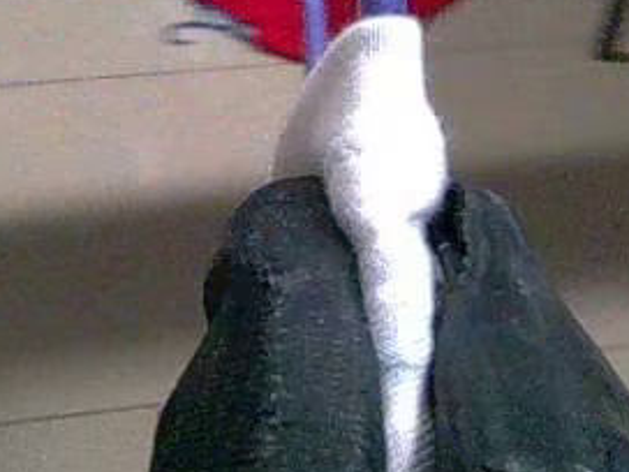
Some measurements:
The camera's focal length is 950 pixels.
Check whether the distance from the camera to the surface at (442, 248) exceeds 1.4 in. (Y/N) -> Y.
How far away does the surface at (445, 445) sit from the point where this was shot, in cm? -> 6.4 cm.
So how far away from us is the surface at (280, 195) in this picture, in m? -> 0.082 m.
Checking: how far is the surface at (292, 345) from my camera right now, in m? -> 0.066 m.
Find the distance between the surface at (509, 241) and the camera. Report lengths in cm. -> 7.7 cm.
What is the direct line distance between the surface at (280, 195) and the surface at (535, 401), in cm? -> 2.9 cm.
